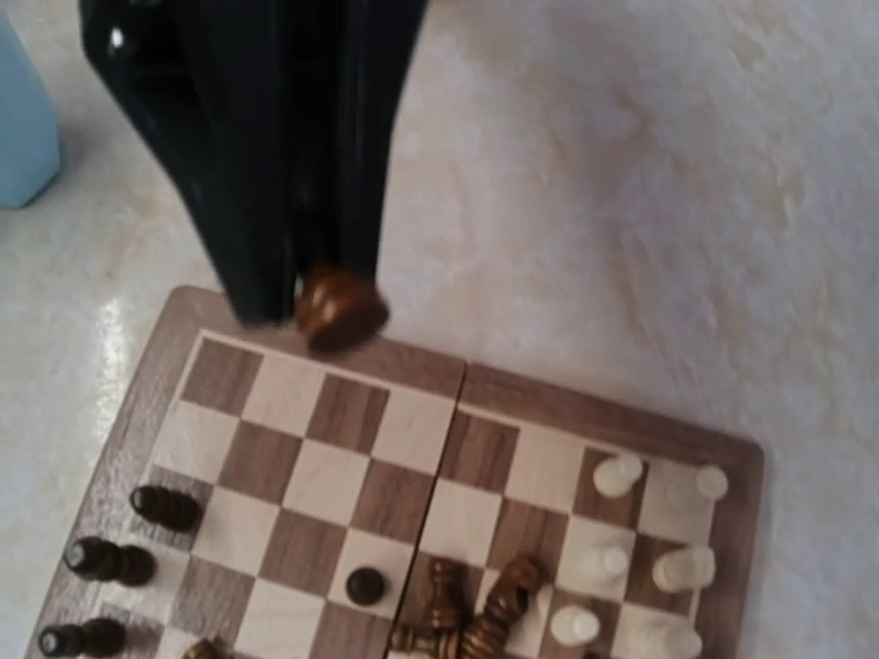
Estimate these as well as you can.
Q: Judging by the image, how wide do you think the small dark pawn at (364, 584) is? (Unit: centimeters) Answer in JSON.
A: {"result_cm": 1.5}
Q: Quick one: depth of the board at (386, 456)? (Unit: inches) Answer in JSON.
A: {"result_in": 11.6}
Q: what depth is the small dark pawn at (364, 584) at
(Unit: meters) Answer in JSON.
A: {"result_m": 0.266}
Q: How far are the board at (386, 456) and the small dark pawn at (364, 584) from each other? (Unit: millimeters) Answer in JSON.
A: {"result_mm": 55}
